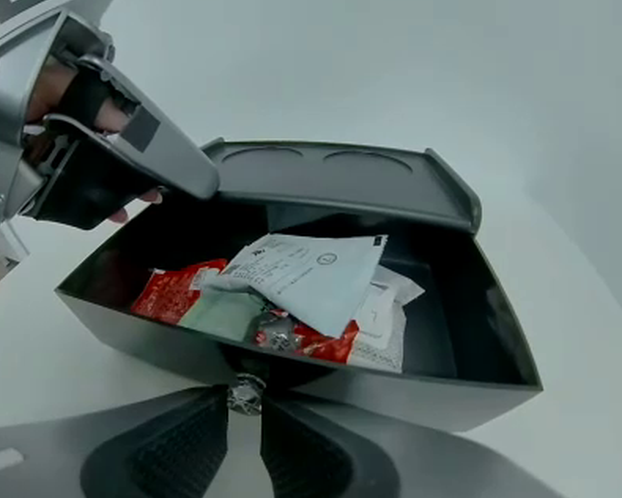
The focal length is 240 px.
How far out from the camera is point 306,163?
0.218m

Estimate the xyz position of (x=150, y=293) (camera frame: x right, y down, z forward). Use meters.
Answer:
(-0.118, 0.033, 0.148)

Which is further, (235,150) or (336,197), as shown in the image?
(235,150)

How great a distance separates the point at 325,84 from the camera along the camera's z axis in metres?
0.390

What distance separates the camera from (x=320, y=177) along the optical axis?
7.41 inches

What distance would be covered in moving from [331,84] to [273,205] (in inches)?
13.88

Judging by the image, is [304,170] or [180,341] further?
[304,170]

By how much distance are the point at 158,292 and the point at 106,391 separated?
0.079 metres

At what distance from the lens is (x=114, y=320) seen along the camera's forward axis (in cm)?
9.7

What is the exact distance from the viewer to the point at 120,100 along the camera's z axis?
0.273ft

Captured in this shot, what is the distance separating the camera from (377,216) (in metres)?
0.154

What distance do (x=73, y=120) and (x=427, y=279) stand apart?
24.1 cm

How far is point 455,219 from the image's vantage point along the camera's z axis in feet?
0.485

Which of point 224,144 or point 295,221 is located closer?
point 295,221

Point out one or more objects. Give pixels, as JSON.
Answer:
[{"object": "black box", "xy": [413, 388]}, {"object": "heaped packets", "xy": [303, 287]}, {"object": "silver packet", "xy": [276, 331]}]

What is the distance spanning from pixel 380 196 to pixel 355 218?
24 millimetres

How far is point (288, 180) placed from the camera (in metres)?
0.180

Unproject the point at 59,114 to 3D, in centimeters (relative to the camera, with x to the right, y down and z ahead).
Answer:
(-11.0, -6.8, 6.4)
